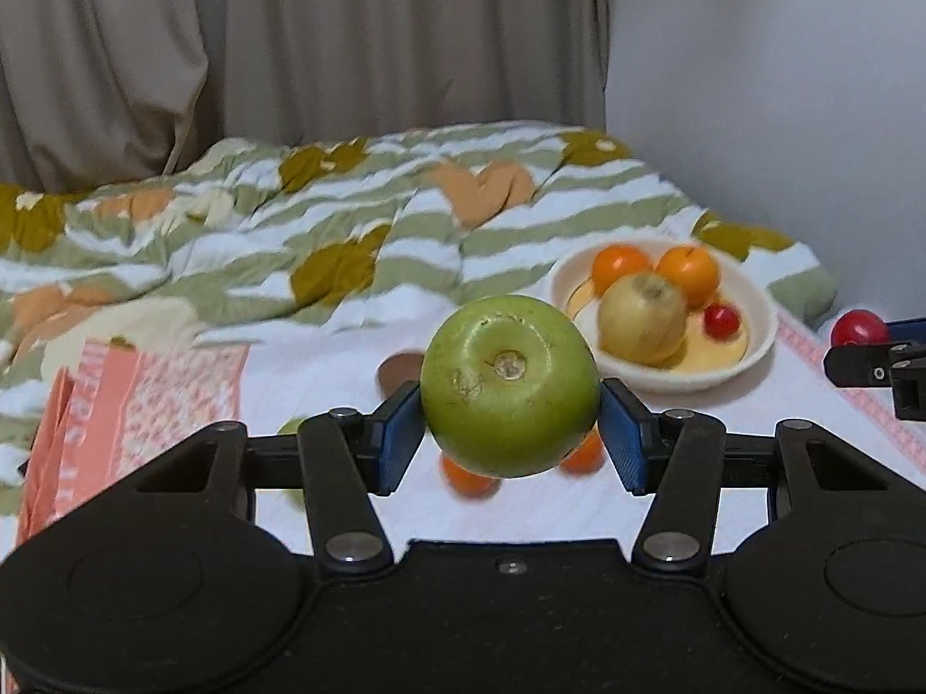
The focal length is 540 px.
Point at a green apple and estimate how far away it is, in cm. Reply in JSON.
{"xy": [510, 384], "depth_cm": 13.0}
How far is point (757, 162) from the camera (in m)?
1.04
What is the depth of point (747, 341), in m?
0.43
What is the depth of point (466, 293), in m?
0.82
